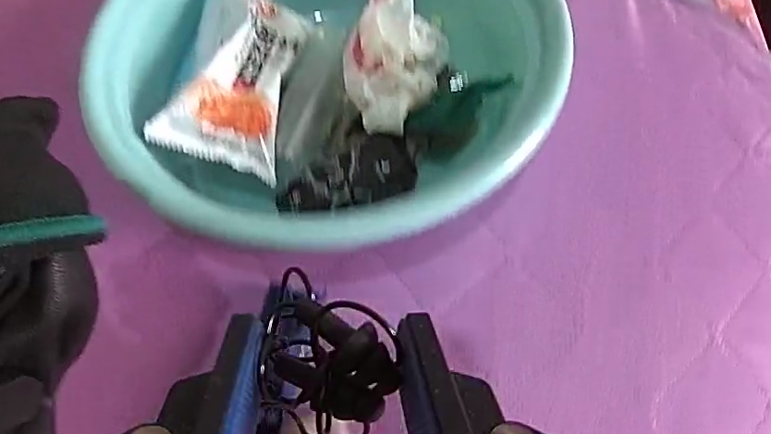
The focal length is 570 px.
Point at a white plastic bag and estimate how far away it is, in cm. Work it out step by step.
Location: (395, 54)
Edges: (348, 38), (444, 64)
Apparent size = sqrt((444 - 348)**2 + (64 - 38)**2) = 99 px
Real size ~ 5.7 cm
Distance from the camera = focal length * real size / apparent size = 570 * 5.7 / 99 = 32.8 cm
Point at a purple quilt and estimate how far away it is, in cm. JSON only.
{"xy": [677, 284], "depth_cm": 28.3}
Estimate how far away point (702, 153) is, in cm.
32.2
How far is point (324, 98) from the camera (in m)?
0.333
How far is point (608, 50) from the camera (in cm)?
37.7
